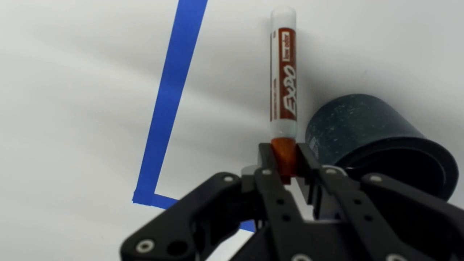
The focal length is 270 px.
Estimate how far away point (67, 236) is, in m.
0.392
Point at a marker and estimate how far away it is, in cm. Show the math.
Pixel: (284, 13)
Endpoints: (270, 94), (296, 94)
Size in pixels = 296 − 270 = 26 px
True size ≈ 1.7 cm
Distance from the camera = focal length × true size / size in pixels = 270 × 1.7 / 26 = 17.7 cm
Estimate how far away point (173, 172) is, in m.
0.325
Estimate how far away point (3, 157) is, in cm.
31.9
